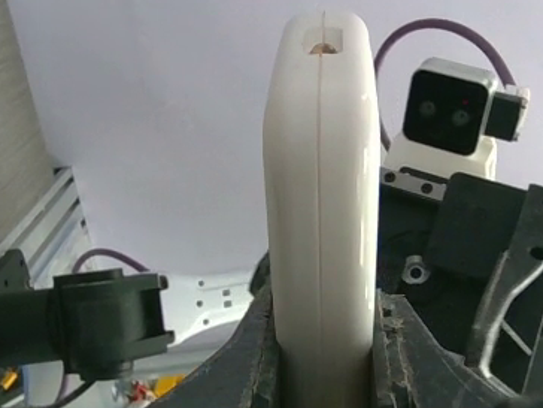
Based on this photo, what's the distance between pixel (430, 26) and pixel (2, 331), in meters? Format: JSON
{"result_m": 0.564}
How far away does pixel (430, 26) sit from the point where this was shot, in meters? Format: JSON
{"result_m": 0.768}
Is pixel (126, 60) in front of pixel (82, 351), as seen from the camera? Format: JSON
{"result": false}
